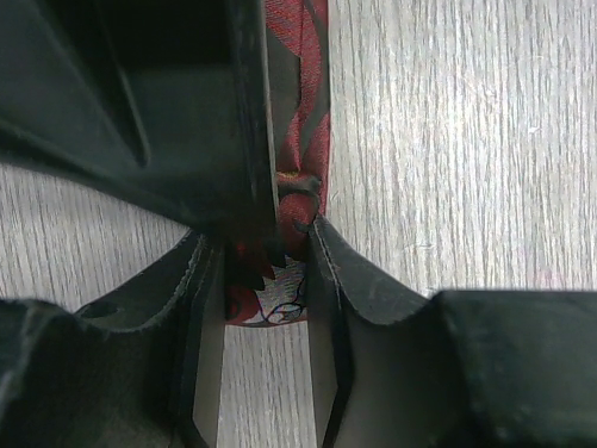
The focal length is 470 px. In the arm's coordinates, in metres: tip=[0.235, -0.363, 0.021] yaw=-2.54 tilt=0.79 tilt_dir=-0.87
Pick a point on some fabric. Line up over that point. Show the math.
Fabric: pixel (266, 269)
Where the gripper would land: (268, 216)
Gap right in the image ≈ 0.003 m
Gap up in the image ≈ -0.010 m
Image right, in the arm's axes = (cos(yaw), sin(yaw)) = (cos(-2.54), sin(-2.54)) = (-0.824, -0.566)
Image up, in the arm's axes = (-sin(yaw), cos(yaw)) = (0.566, -0.824)
Move = gap right × image right + gap up × image up = 0.003 × (-0.824, -0.566) + (-0.010) × (0.566, -0.824) = (-0.008, 0.007) m
New position = tip + move = (0.235, -0.363) + (-0.008, 0.007) = (0.227, -0.356) m
Length of the move = √((-0.008)² + 0.007²) = 0.011 m
Lined up to begin with (within 0.02 m)? 0.011 < 0.02, so yes
